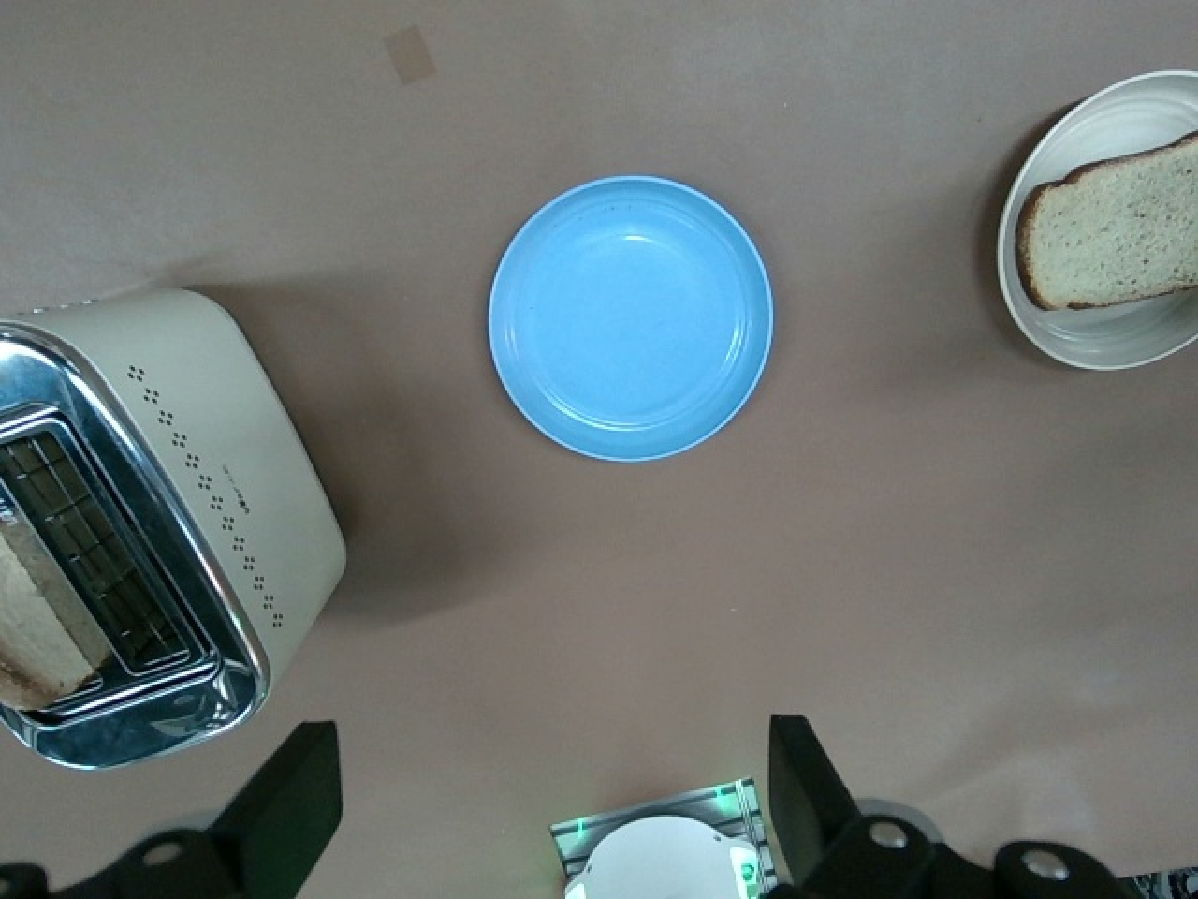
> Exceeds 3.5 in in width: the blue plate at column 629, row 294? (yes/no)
Yes
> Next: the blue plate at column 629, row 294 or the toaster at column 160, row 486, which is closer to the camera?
The toaster
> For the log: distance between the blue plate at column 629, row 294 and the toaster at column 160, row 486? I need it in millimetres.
313 mm
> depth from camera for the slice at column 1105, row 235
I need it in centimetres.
50.8 cm
